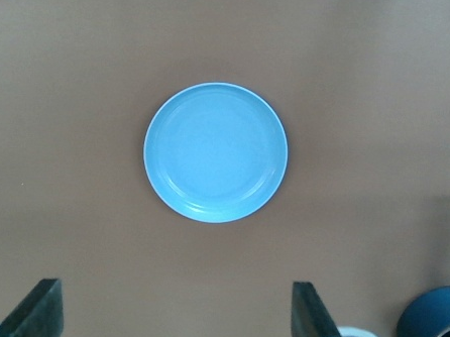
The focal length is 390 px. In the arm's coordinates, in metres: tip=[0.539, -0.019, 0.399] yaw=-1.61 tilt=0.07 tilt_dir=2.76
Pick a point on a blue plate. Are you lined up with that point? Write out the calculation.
Blue plate: at (216, 152)
Where the gripper would land: (202, 140)
Offset right in the image: about 0.020 m
Offset up in the image: about -0.018 m
Image right, in the arm's axes = (cos(yaw), sin(yaw)) = (cos(-1.61), sin(-1.61)) = (-0.039, -0.999)
Image up, in the arm's axes = (-sin(yaw), cos(yaw)) = (0.999, -0.039)
Move = offset right * image right + offset up * image up = 0.020 * (-0.039, -0.999) + (-0.018) * (0.999, -0.039) = (-0.019, -0.019) m
New position = tip + move = (0.539, -0.019) + (-0.019, -0.019) = (0.520, -0.038) m
Distance to move = sqrt((-0.019)^2 + (-0.019)^2) = 0.027 m
Lined up (within 0.02 m)? 0.027 >= 0.02, so no
